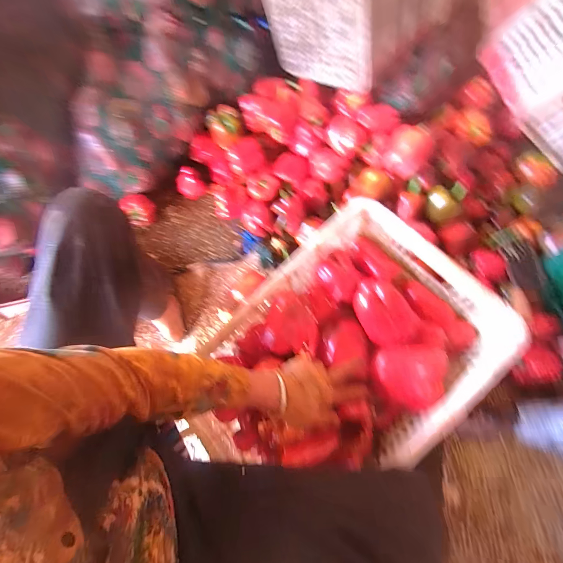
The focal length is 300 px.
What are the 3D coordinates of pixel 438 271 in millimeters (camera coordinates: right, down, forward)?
(278, -16, 549)

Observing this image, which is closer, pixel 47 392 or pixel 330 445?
pixel 47 392

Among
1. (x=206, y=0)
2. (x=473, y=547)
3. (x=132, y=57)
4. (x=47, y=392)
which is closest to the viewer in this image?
(x=47, y=392)

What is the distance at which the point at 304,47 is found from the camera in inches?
36.98

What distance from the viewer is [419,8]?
35.39 inches

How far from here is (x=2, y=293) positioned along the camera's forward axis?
2.631 feet

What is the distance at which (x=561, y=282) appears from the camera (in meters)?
0.813

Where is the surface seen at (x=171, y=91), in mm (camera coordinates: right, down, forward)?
(-411, -699, 1131)

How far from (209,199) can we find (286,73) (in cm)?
47.9

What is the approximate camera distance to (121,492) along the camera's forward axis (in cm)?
29.7

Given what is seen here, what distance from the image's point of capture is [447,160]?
0.907 m

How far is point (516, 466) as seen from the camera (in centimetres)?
72.8

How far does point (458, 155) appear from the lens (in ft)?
3.013

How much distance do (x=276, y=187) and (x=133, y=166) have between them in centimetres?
41.5

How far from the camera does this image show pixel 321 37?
33.27 inches

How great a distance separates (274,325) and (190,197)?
0.600 meters

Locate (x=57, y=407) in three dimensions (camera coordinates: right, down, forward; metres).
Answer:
(-0.189, 0.107, 0.238)

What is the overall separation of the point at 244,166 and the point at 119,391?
794 millimetres

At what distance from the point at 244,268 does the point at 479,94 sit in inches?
36.05

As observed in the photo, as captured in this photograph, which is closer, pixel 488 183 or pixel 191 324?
pixel 191 324

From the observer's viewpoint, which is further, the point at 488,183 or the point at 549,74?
the point at 488,183

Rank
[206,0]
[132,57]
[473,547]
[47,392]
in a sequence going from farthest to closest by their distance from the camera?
[132,57] → [206,0] → [473,547] → [47,392]

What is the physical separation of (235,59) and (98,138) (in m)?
0.562
